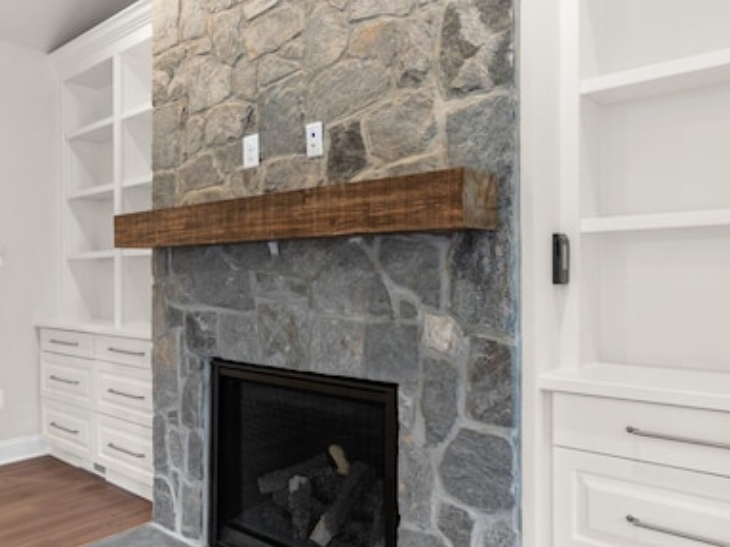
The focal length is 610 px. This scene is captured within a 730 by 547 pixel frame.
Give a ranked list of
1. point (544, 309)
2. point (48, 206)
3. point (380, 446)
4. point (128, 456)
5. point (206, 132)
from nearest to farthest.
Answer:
point (544, 309) < point (380, 446) < point (206, 132) < point (128, 456) < point (48, 206)

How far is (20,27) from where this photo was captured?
341cm

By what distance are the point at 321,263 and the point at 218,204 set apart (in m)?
0.43

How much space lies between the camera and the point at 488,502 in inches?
64.7

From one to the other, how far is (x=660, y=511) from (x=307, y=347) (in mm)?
1074

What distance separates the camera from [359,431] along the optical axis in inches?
80.8

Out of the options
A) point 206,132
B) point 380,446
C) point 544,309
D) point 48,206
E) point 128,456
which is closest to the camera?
point 544,309

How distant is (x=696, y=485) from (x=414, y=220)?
882mm

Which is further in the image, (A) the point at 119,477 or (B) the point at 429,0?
(A) the point at 119,477

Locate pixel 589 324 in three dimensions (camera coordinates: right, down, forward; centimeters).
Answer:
(64, 15, 185)

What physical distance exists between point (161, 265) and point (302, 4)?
3.94 ft

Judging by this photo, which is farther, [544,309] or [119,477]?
[119,477]

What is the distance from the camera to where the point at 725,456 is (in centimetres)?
143

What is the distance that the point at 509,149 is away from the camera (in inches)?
64.1

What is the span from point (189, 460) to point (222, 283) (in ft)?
2.50

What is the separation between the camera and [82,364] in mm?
3254

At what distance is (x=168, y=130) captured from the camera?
253 centimetres

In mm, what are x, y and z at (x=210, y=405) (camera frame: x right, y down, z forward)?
(-630, 533, 2418)

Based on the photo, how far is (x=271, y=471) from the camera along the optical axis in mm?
2335

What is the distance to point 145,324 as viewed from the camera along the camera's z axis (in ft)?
10.6

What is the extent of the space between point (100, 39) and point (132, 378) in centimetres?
191

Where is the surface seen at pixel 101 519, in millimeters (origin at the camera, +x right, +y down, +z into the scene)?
(-1217, 1136, 2697)

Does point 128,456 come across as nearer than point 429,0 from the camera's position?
No
